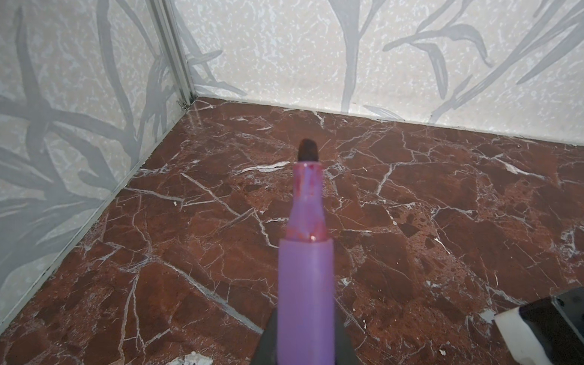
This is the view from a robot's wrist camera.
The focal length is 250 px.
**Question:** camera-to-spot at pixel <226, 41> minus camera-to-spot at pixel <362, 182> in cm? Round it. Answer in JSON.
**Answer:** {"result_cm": 12}

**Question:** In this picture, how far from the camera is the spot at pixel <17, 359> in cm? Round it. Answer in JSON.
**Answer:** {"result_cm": 28}

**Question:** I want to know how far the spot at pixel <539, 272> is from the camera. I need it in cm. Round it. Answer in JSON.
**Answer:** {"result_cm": 33}

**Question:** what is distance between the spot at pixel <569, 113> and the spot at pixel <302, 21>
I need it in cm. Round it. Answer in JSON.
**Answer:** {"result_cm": 59}

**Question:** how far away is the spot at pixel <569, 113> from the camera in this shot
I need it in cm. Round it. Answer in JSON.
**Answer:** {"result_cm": 50}

